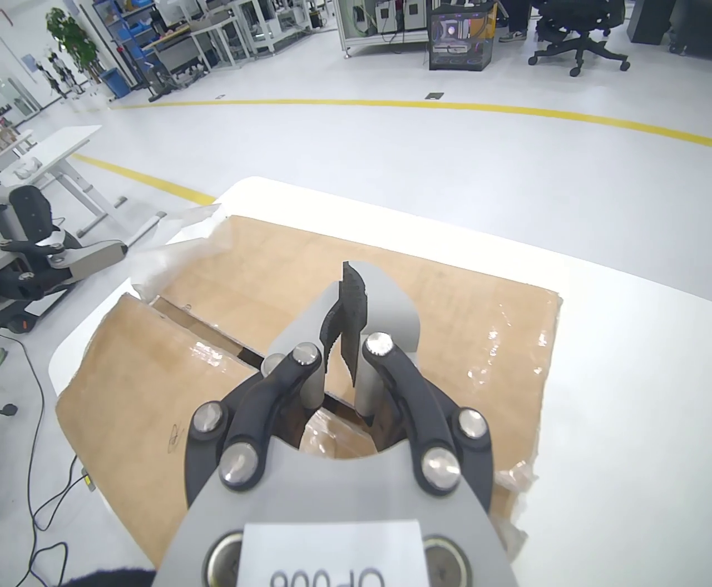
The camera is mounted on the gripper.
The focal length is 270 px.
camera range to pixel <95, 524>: 0.8 meters.
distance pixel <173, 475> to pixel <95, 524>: 1.2 meters.
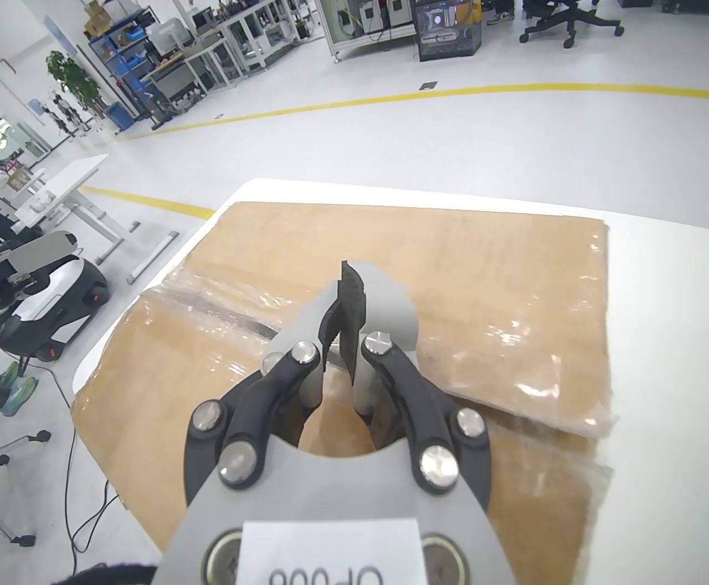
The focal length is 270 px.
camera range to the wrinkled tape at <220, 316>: 0.2 meters.
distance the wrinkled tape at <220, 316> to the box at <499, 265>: 0.2 meters.
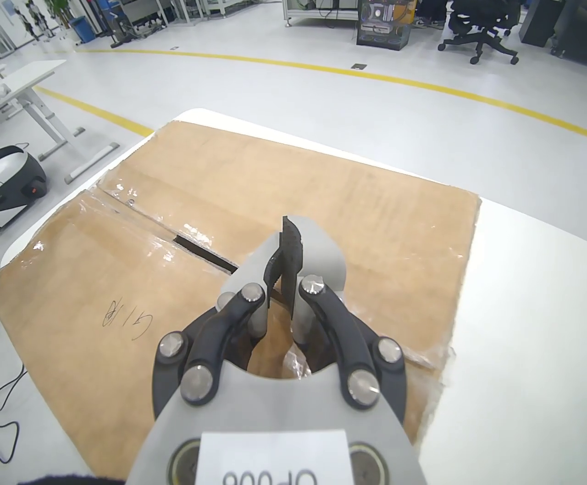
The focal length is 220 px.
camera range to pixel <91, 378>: 0.1 meters.
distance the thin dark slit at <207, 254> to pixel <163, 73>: 3.2 meters.
